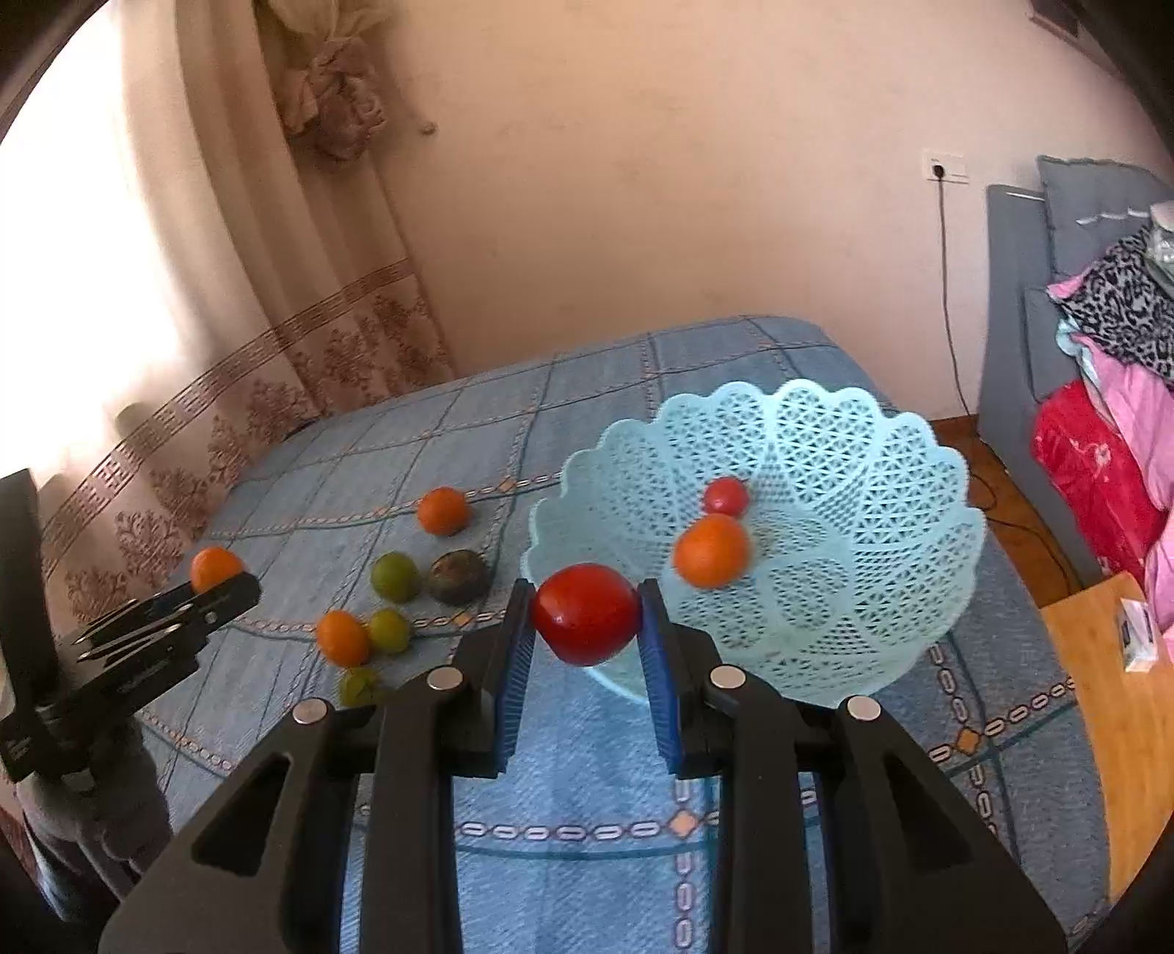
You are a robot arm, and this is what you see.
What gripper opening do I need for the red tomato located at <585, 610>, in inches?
1.0 inches
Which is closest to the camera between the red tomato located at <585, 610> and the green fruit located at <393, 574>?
the red tomato
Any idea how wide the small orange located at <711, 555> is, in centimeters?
3.8 centimeters
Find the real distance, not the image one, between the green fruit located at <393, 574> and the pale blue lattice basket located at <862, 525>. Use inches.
11.4 inches
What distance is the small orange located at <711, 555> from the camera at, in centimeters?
20.5 centimeters
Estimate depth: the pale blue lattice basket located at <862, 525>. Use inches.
8.3 inches
